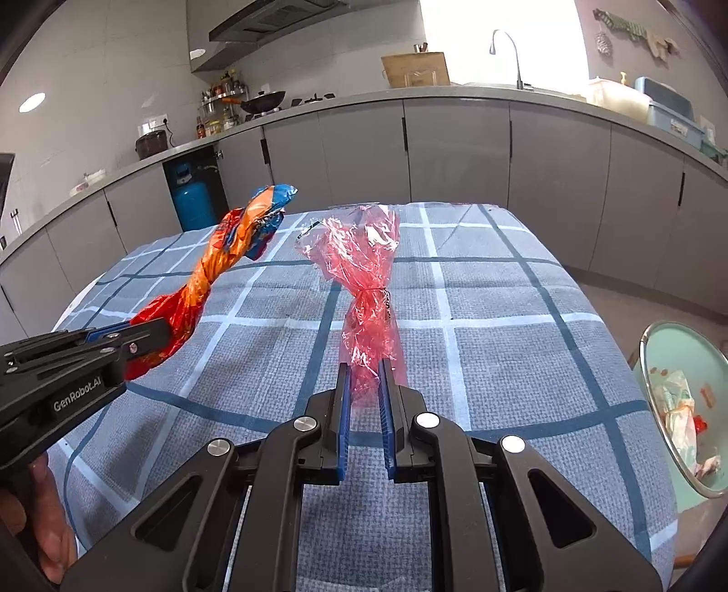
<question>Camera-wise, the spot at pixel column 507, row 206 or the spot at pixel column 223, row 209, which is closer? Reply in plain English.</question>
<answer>The spot at pixel column 507, row 206 is nearer the lens.</answer>
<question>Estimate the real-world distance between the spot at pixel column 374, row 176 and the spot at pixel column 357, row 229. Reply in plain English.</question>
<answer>Close to 45.4 inches.</answer>
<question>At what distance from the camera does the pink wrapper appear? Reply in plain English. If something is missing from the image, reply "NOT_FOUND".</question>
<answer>5.6 inches or so.</answer>
